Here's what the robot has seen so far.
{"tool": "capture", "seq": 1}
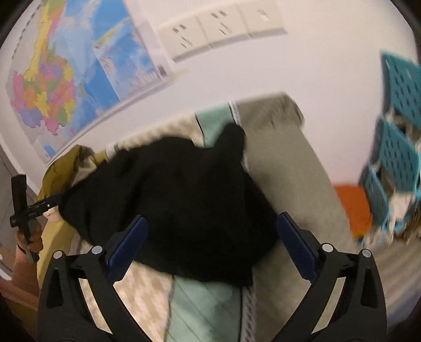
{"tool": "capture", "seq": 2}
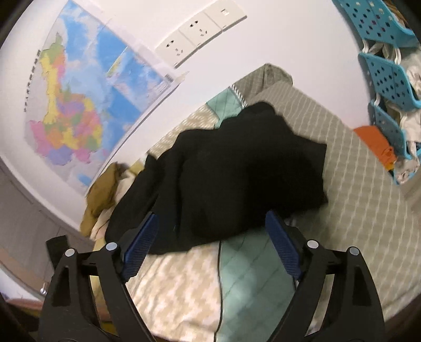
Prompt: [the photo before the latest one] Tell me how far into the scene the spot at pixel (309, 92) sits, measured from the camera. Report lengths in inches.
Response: 10.6 in

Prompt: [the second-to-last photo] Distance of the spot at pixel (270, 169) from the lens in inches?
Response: 8.3 in

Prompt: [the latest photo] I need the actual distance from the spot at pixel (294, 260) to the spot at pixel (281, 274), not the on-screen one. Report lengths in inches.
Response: 3.2 in

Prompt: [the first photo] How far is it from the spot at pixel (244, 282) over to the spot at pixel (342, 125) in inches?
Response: 15.1 in

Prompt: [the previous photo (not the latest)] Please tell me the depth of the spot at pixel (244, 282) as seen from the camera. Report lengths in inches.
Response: 5.1 in

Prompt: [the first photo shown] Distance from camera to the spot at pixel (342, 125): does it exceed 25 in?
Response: No

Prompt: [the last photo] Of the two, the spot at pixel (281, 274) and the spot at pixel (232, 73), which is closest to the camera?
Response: The spot at pixel (281, 274)

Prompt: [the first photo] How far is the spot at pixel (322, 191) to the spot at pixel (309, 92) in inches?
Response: 9.3 in

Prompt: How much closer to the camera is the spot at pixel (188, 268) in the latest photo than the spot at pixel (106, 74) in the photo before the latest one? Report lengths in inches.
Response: 4.0 in

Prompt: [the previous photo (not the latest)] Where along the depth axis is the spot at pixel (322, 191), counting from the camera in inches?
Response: 6.1 in

